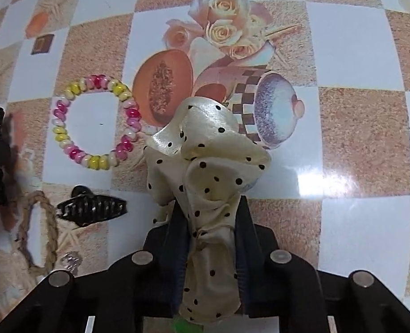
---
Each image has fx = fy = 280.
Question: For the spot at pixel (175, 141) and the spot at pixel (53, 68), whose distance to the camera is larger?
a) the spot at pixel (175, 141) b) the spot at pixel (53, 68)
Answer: b

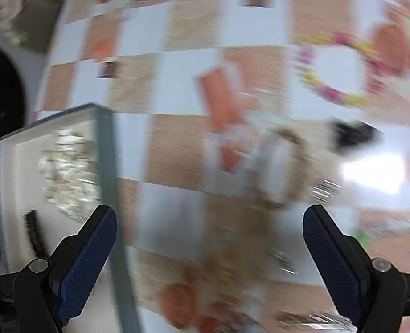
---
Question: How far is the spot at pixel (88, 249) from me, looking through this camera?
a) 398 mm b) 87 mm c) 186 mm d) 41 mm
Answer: b

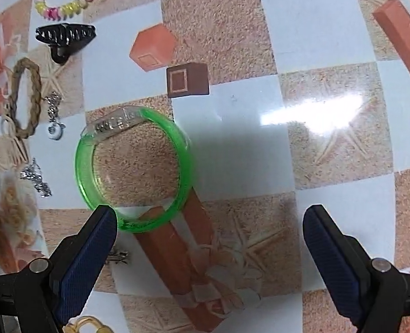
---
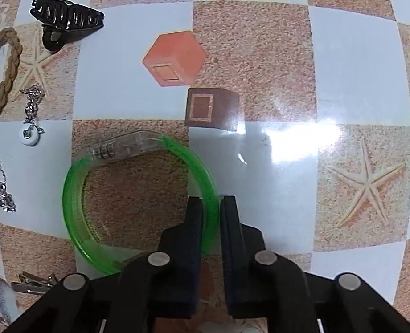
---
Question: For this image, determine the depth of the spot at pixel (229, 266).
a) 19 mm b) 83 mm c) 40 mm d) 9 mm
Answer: b

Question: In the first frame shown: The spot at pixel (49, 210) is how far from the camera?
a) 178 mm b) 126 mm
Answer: a

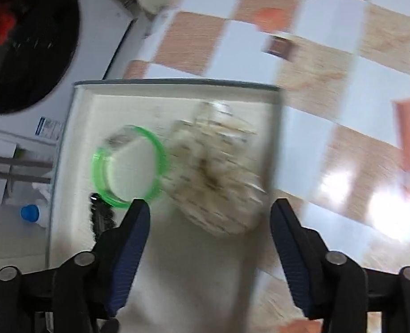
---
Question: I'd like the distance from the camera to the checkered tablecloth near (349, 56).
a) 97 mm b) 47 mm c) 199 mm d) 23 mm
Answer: c

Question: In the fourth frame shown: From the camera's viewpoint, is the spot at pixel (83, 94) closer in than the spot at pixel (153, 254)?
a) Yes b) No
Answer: b

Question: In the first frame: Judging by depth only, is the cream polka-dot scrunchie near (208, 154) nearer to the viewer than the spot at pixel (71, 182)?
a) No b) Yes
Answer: b

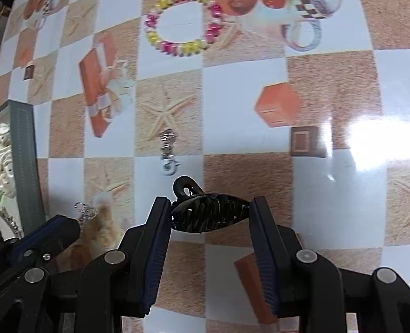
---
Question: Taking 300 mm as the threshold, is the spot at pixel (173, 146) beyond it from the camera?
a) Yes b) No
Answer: b

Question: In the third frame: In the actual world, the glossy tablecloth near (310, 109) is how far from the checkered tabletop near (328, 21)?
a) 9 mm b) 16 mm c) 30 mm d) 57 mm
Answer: d

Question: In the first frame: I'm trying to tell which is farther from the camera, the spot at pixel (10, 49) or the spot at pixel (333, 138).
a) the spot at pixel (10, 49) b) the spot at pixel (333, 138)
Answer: a

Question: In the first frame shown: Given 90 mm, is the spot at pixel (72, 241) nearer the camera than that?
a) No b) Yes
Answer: a

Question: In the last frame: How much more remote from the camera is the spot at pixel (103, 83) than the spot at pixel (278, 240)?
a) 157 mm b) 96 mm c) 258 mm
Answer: a

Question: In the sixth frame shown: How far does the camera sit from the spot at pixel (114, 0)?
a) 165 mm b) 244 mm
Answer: b

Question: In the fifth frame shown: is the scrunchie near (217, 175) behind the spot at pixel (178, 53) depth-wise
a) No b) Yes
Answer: a

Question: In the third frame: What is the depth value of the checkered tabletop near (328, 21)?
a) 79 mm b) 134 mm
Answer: b

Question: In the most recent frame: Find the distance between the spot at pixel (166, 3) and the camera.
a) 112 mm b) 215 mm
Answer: b

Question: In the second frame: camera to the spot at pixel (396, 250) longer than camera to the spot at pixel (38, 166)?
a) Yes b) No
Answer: b

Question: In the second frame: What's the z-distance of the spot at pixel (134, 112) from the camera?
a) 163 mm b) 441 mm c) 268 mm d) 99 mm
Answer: c

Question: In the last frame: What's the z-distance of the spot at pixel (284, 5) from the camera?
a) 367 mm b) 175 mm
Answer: b

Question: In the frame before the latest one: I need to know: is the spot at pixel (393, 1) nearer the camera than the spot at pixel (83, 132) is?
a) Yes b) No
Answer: a

